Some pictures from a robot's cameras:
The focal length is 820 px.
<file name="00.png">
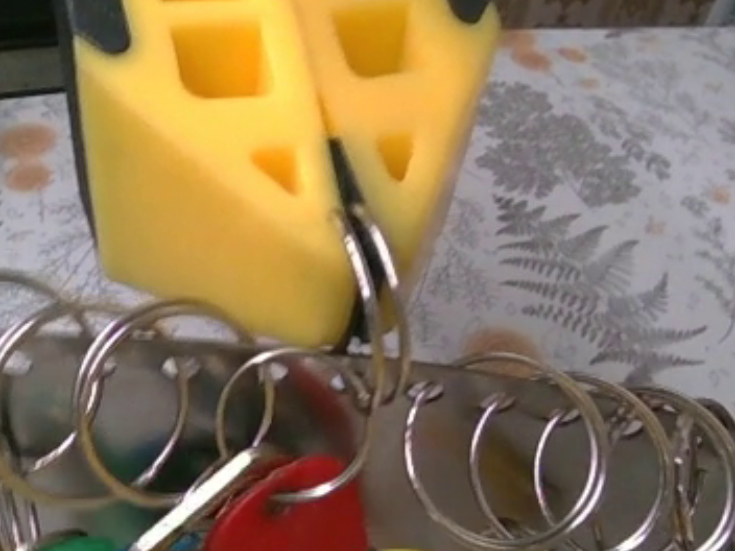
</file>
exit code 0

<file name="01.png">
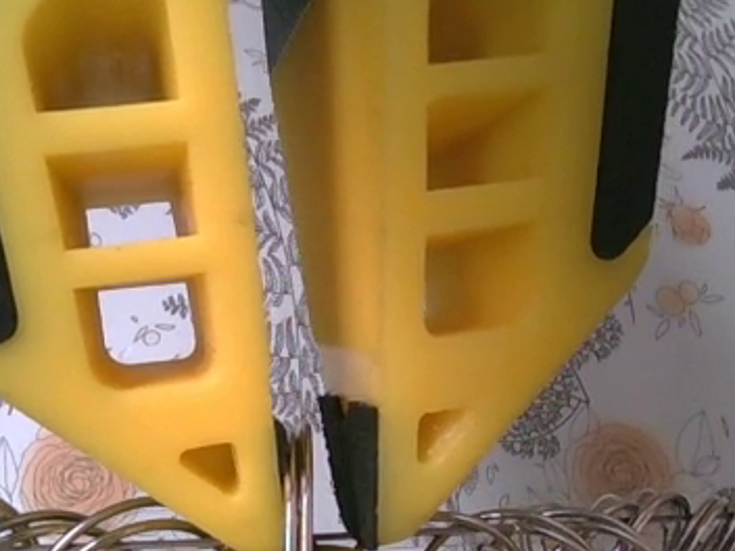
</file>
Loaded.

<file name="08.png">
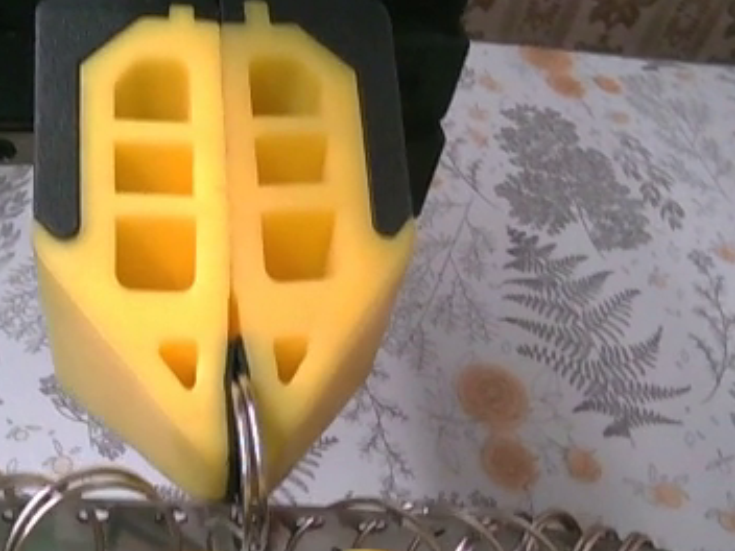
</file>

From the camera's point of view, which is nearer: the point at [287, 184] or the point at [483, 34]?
point at [287, 184]

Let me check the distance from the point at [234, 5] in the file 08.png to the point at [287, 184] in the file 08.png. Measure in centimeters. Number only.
3

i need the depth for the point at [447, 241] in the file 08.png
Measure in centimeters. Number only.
52

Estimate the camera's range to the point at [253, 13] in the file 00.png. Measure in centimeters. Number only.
9

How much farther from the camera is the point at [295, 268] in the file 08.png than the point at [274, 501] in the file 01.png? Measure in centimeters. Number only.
4

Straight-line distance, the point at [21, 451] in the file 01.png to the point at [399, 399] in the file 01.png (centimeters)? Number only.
23

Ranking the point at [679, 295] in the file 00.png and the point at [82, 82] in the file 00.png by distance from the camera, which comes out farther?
point at [679, 295] in the file 00.png

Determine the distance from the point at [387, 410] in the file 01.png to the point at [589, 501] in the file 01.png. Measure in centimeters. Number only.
25

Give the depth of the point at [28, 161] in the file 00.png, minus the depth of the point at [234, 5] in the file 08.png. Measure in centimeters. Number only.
38

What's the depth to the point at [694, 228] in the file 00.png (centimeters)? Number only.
53

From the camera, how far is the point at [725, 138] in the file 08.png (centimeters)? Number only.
67

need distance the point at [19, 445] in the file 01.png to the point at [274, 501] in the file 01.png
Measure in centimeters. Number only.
23

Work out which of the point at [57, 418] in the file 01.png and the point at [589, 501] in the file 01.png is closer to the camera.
point at [57, 418] in the file 01.png

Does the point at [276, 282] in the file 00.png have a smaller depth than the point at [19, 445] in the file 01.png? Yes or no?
Yes.

